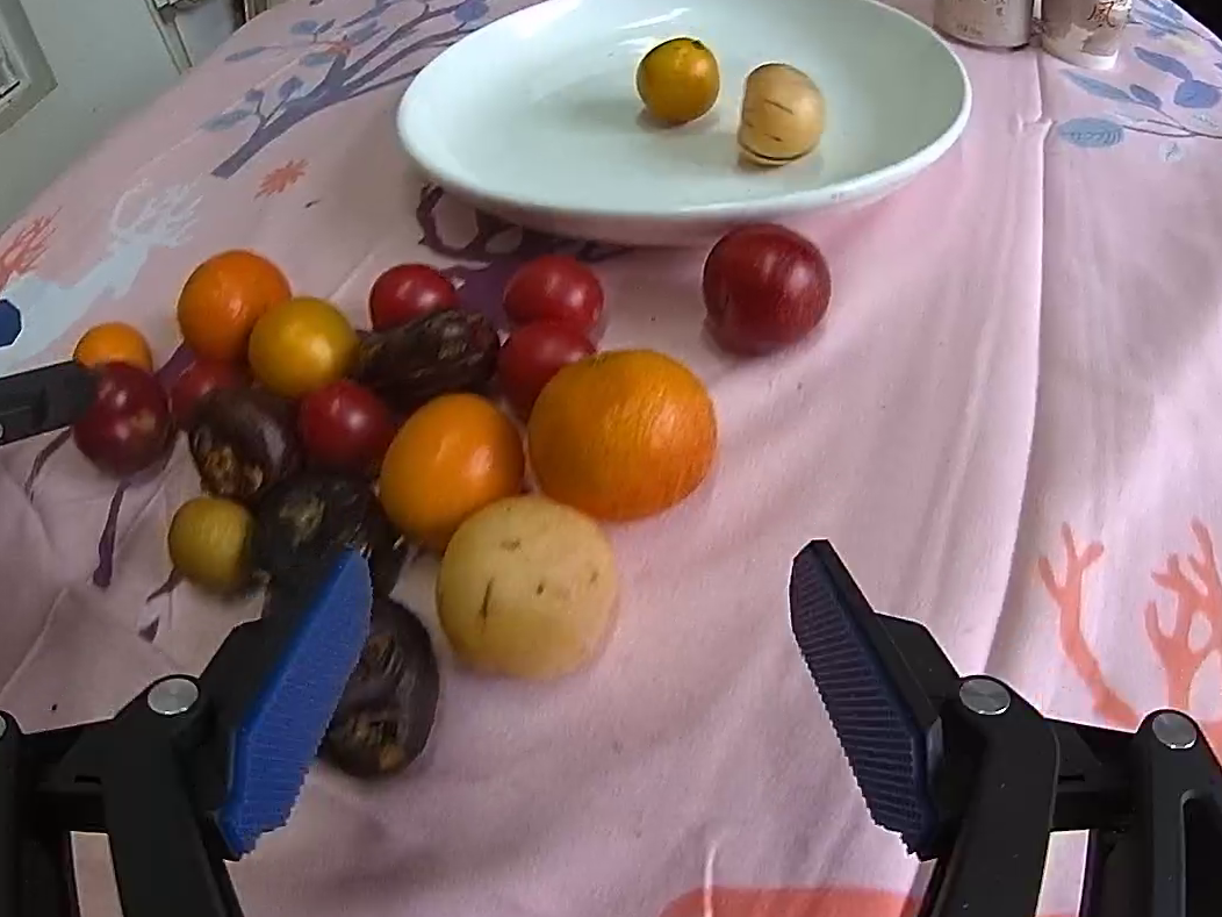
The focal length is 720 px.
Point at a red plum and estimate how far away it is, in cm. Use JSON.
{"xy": [766, 288], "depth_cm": 19.7}
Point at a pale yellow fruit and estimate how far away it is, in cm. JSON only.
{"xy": [527, 585], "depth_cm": 14.5}
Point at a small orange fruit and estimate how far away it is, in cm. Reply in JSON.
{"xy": [678, 79], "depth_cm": 29.1}
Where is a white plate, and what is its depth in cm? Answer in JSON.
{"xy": [533, 135], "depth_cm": 32.2}
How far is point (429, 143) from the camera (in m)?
0.286
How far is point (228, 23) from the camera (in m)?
1.356
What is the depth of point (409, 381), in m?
0.196
